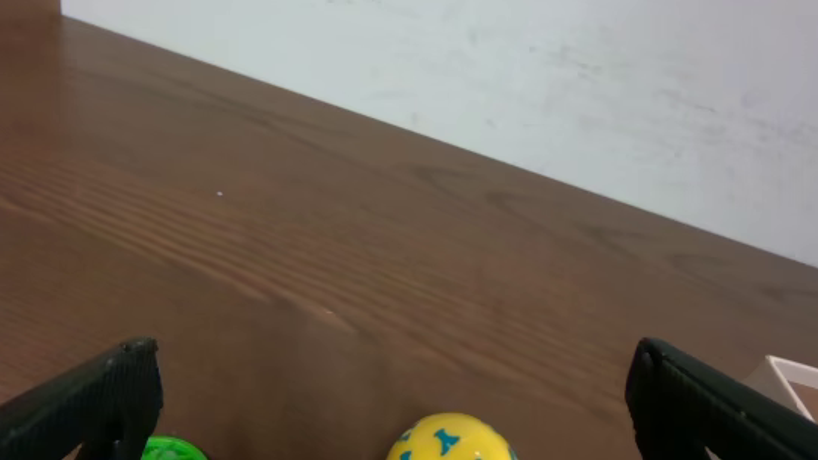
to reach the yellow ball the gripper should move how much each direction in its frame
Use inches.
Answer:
right by 1.0 in, down by 4.4 in and forward by 2.6 in
